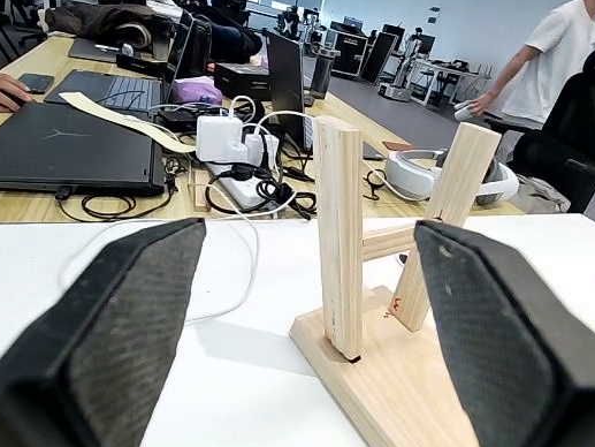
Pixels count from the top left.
How far from the camera would you say the spot at (229,177) is in centimeters? Round it.
61cm

Tell me how far it is between the spot at (399,411) and the spot at (99,218). [centimeters] Round it.
44cm

So how far is the spot at (229,177) from the spot at (396,190) in centimeters? Round it.
36cm

how far between the spot at (405,341) and the spot at (303,371)
[centimeters] Round it.
11cm

What is the depth value of the spot at (303,371) in centimeters? Round it.
34cm

Who's closer to the camera, the spot at (396,190) or the spot at (405,341)?
the spot at (405,341)

